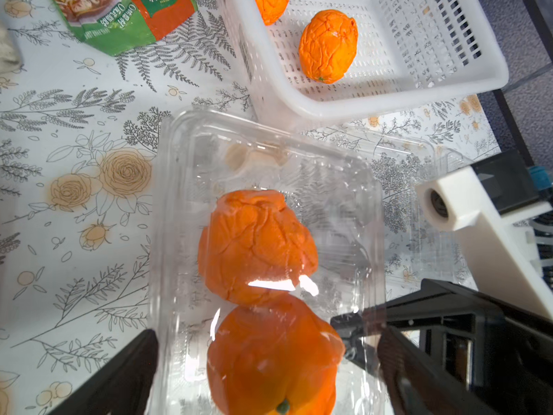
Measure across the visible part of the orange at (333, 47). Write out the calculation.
True span: about 6.2 cm
Edge pixels: (302, 36), (355, 55)
Apparent span = sqrt((355 - 302)^2 + (55 - 36)^2) = 56 px
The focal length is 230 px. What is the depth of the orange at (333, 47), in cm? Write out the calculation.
Depth = focal length * true span / apparent span = 230 * 6.2 / 56 = 25.5 cm
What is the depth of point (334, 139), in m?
0.30
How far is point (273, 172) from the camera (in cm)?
25.7
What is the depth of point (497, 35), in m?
0.47
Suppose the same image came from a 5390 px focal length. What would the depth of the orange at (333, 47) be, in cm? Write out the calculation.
Depth = focal length * true span / apparent span = 5390 * 6.2 / 56 = 596.8 cm
